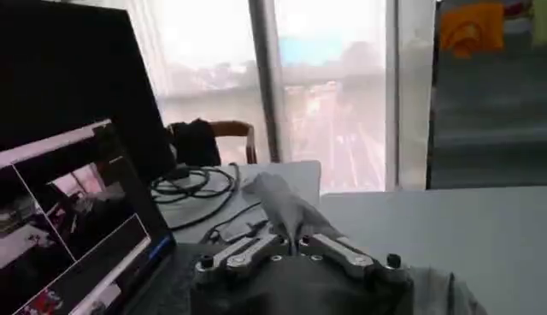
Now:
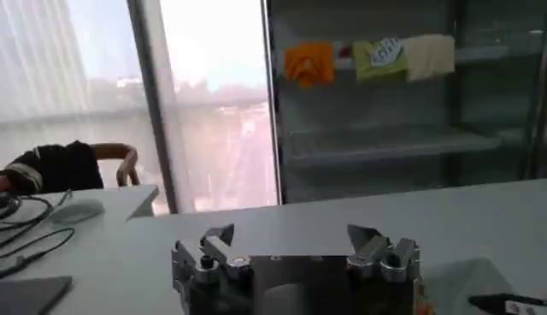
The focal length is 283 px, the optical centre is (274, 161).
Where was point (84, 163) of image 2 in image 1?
[207, 139]
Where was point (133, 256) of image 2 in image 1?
[362, 232]
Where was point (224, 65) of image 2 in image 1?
[340, 38]
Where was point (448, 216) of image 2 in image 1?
out of view
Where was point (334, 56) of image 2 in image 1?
[502, 19]
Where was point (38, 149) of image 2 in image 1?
[171, 125]
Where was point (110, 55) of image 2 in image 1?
[227, 34]
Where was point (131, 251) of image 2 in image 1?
[354, 227]
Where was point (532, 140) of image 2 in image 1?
out of view
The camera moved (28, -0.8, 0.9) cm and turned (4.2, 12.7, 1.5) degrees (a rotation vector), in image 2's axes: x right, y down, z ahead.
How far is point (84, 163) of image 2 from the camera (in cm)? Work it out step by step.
Match in image 1: (207, 139)
Lens distortion: small
Without the rotation = (207, 139) rotated by (-4.2, -12.7, -1.5) degrees = (136, 162)
Parallax in x = 136 - 84 = 52 px
Pixels from centre = 136 - 274 = -138 px
Depth = (focal length * move right - pixels from centre * move ahead) / parallax = (283 * 28 - (-138) * 0.9) / 52 = (7924 - (-124.2)) / 52 = 8048.2 / 52 = 154.8 cm
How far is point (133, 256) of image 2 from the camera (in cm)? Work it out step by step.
Match in image 1: (362, 232)
Lens distortion: small
Without the rotation = (362, 232) rotated by (-4.2, -12.7, -1.5) degrees = (300, 249)
Parallax in x = 300 - 133 = 167 px
Pixels from centre = 300 - 274 = 26 px
Depth = (focal length * move right - pixels from centre * move ahead) / parallax = (283 * 28 - 26 * 0.9) / 167 = (7924 - 23.4) / 167 = 7900.6 / 167 = 47.3 cm
